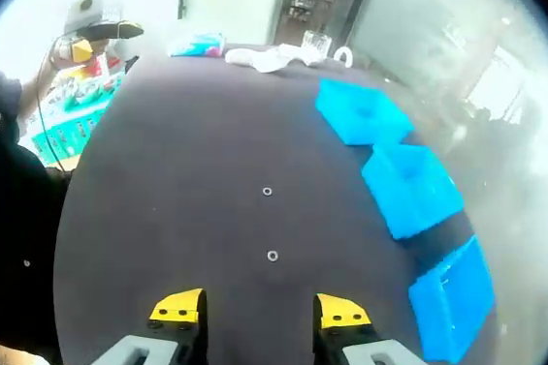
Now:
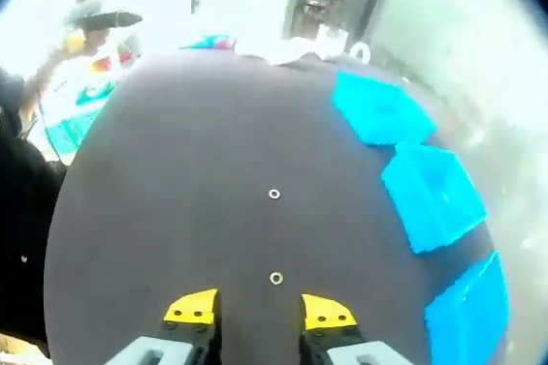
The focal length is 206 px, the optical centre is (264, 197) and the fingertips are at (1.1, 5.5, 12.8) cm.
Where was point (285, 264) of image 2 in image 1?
[277, 256]
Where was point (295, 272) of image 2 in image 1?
[286, 263]
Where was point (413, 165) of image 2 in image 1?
[391, 161]
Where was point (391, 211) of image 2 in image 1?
[372, 204]
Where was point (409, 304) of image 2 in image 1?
[393, 287]
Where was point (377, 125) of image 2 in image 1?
[358, 127]
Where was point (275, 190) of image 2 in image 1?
[268, 187]
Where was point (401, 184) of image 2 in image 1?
[380, 179]
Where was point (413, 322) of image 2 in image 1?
[398, 303]
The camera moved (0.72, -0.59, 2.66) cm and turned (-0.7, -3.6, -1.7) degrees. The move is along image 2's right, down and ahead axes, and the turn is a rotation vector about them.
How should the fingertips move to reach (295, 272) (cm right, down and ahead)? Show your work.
In image 1: (286, 263)
Lens distortion: too large to triangulate
Depth ≈ 15.7 cm
Right of the camera ≈ 2.5 cm
Down from the camera ≈ 6.0 cm
Offset = (right, down, depth) - fingertips = (2.5, 6.0, 15.7) - (1.1, 5.5, 12.8) = (1.4, 0.5, 2.9) cm
Between the fingers? no
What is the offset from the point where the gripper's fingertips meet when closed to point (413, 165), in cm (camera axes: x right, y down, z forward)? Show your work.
In image 1: (391, 161)
Lens distortion: too large to triangulate
Depth ≈ 17.4 cm
Right of the camera ≈ 15.8 cm
Down from the camera ≈ -3.5 cm
Offset = (right, down, depth) - fingertips = (15.8, -3.5, 17.4) - (1.1, 5.5, 12.8) = (14.7, -9.0, 4.6) cm
Between the fingers? no
